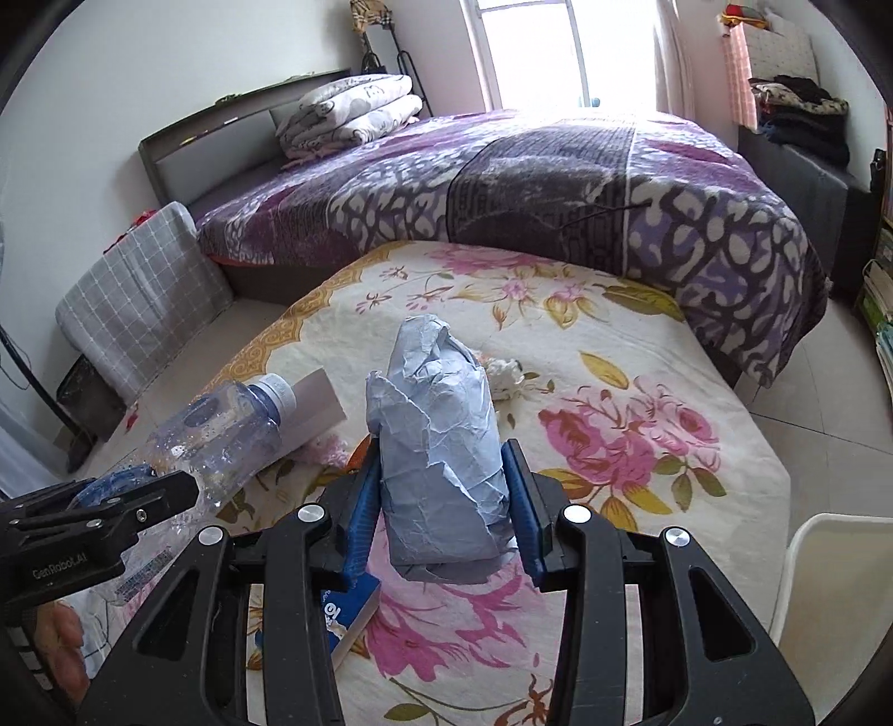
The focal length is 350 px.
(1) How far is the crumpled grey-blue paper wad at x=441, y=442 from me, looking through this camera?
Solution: 10.1 centimeters
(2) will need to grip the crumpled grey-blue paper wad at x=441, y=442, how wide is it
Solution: 3.8 centimeters
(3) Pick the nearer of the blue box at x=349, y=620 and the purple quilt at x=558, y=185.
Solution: The blue box
